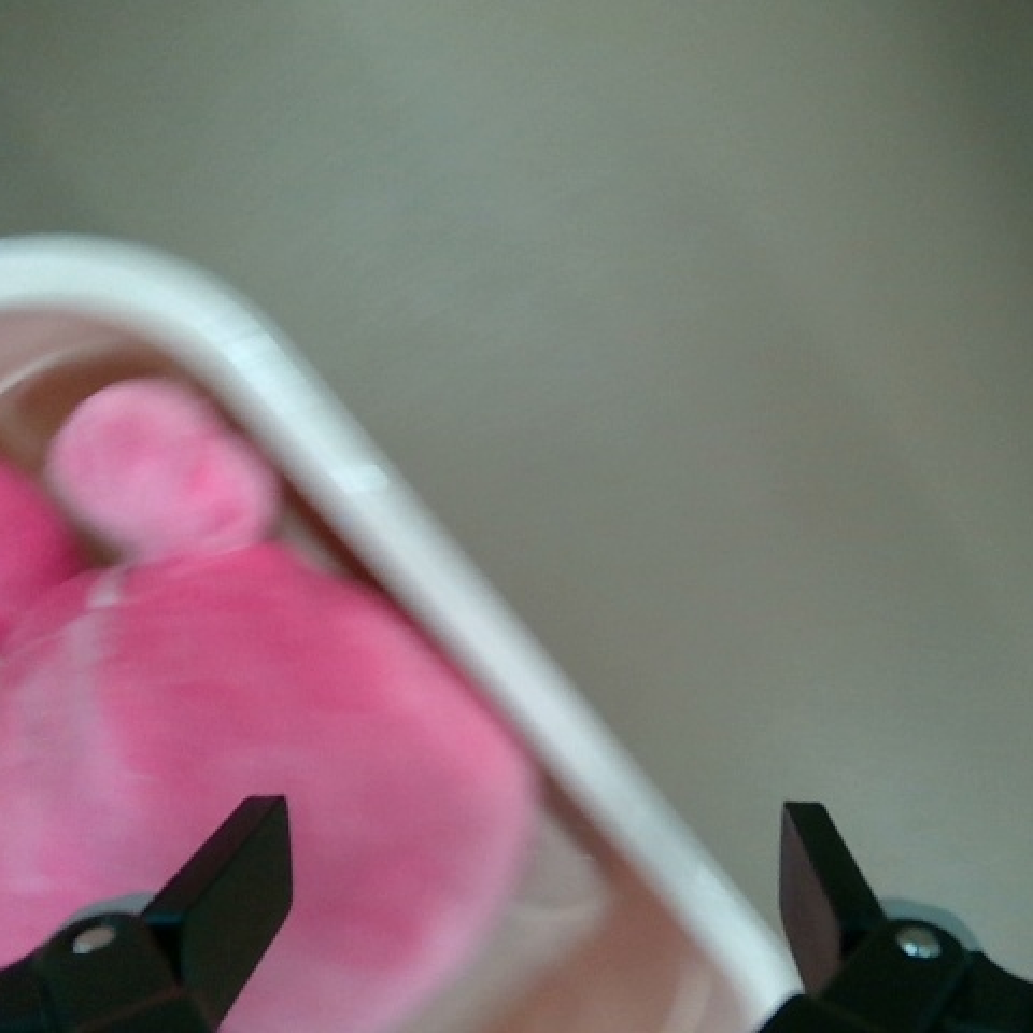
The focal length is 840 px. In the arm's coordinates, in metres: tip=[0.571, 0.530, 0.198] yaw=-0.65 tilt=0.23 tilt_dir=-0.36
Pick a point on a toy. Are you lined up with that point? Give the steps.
Toy: pixel (231, 713)
Where the gripper would land: (475, 652)
Error right in the image ≈ -0.072 m
Error up in the image ≈ 0.007 m, after correcting for the viewing angle (in raw pixels, the point is below the landing spot)
Image right, in the arm's axes = (cos(yaw), sin(yaw)) = (cos(-0.65), sin(-0.65)) = (0.796, -0.605)
Image up, in the arm's axes = (-sin(yaw), cos(yaw)) = (0.605, 0.796)
Move = error right * image right + error up * image up = -0.072 * (0.796, -0.605) + 0.007 * (0.605, 0.796) = (-0.053, 0.049) m
Goal = tip + move = (0.571, 0.530) + (-0.053, 0.049) = (0.518, 0.579) m
Distance to move = sqrt((-0.053)^2 + 0.049^2) = 0.072 m
Lined up (within 0.02 m)? 0.072 >= 0.02, so no
